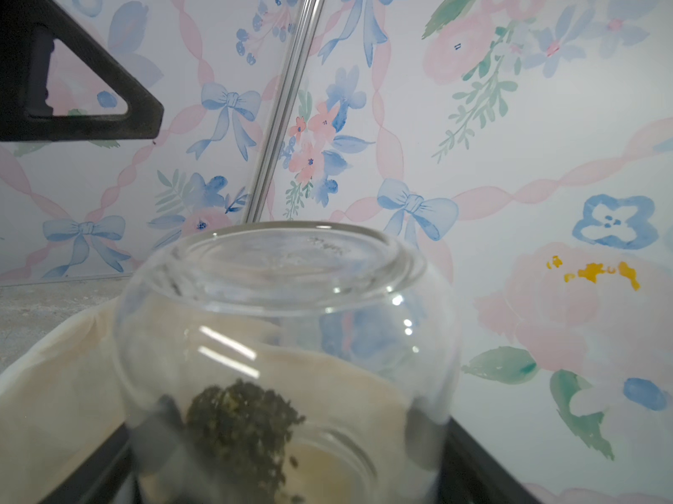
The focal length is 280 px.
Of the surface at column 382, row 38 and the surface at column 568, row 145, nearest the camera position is the surface at column 568, row 145.
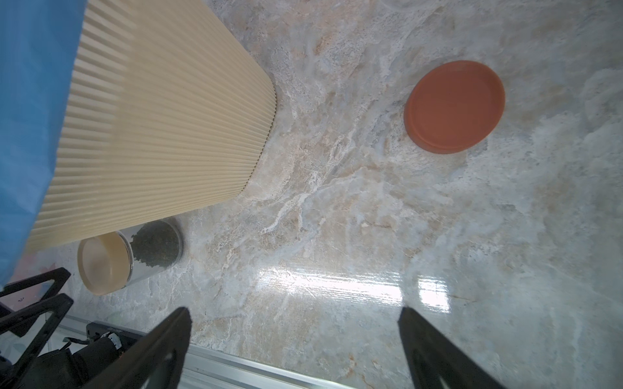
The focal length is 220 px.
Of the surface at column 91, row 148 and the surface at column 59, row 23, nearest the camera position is the surface at column 59, row 23.
